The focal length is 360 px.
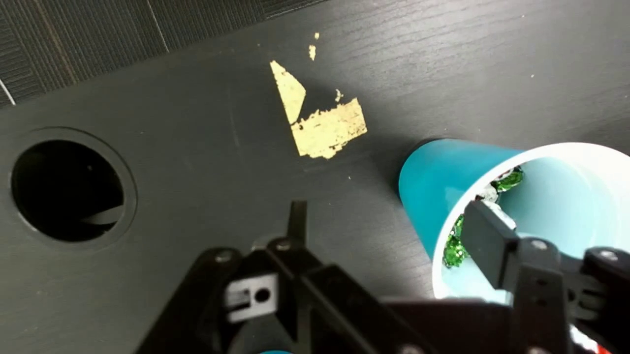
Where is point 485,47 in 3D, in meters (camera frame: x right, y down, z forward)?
(0.111, -0.086, 0.241)

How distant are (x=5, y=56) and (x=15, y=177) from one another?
2.841ft

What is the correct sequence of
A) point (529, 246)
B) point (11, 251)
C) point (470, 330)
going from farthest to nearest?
1. point (11, 251)
2. point (529, 246)
3. point (470, 330)

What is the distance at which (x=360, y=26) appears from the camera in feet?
0.766

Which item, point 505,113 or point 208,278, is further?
point 505,113

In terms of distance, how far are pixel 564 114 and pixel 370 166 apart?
142 mm

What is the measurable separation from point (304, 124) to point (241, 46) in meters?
0.064

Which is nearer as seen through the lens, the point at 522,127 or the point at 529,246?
the point at 529,246

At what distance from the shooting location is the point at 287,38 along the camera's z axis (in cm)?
23.3

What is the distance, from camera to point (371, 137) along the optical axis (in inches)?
9.99

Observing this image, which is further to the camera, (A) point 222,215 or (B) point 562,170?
(A) point 222,215

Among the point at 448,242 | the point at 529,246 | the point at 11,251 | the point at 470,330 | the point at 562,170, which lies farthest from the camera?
the point at 11,251

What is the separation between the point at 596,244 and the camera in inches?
7.30

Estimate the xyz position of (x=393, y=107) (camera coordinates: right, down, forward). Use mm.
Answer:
(51, -48, 249)

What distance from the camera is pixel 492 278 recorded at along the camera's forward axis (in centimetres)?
13.6

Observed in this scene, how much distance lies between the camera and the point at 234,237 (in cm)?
26.9

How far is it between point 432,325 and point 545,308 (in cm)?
2.6

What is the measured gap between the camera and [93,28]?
857 mm

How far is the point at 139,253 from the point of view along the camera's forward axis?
0.881 ft

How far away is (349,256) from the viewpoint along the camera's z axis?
0.278 meters

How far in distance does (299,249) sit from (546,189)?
0.166 meters

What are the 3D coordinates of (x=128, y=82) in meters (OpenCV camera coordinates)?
(-0.123, -0.062, 0.235)

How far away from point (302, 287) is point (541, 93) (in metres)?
0.239
